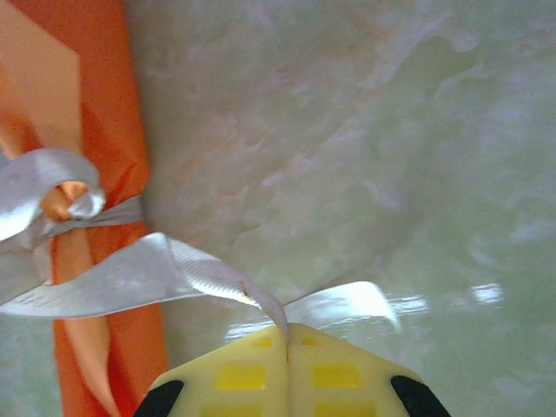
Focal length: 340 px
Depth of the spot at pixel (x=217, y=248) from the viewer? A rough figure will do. 24 centimeters
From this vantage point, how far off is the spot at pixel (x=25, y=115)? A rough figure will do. 18 centimeters
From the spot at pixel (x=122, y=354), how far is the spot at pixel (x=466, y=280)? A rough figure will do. 21 centimeters
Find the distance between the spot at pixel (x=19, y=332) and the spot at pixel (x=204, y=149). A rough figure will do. 26 centimeters
